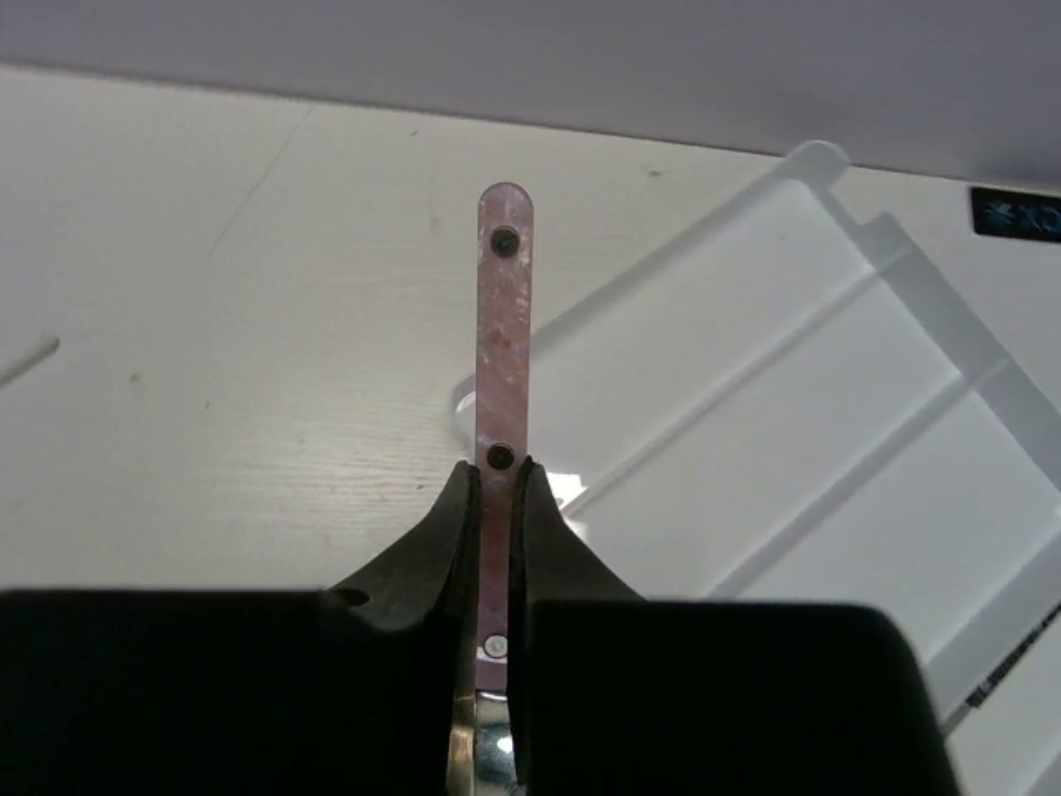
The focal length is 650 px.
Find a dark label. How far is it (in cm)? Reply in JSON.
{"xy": [1015, 214], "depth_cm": 41.3}
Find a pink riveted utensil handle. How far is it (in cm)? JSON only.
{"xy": [506, 317], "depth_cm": 14.2}
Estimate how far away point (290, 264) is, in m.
0.344
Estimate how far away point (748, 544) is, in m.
0.342
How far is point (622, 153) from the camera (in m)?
0.383
